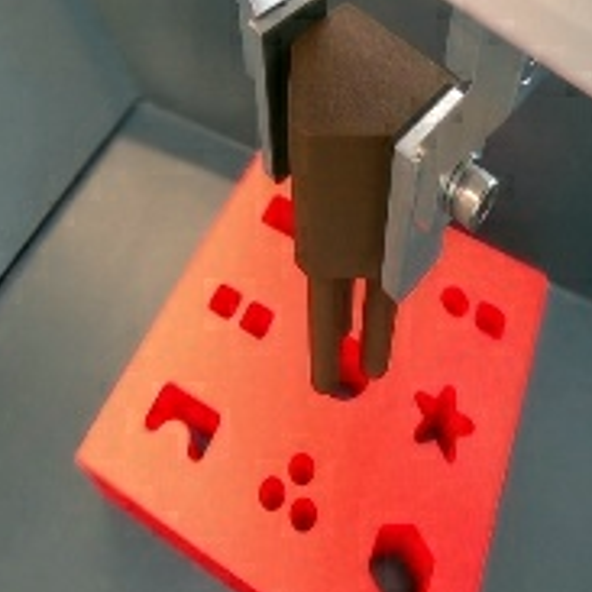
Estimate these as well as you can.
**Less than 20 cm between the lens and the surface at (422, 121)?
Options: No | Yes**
Yes

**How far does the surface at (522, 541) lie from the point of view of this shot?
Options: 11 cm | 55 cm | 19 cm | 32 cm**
32 cm

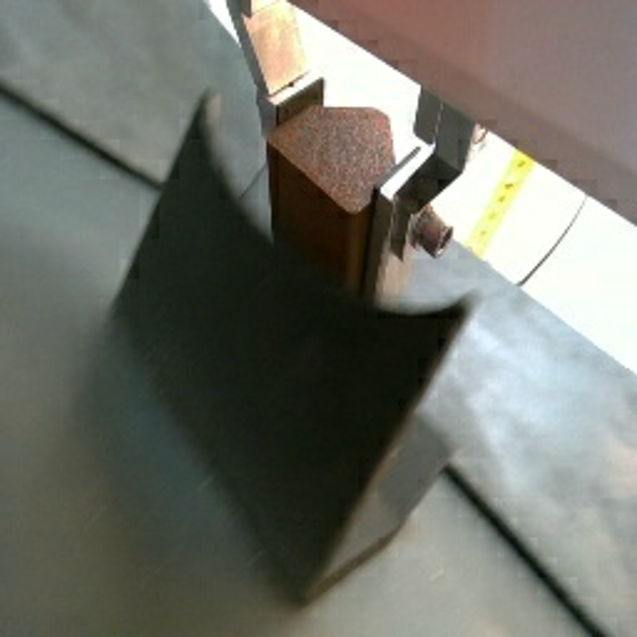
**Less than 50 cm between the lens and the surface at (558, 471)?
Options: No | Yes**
Yes

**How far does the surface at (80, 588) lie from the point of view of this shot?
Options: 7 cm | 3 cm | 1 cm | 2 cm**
7 cm

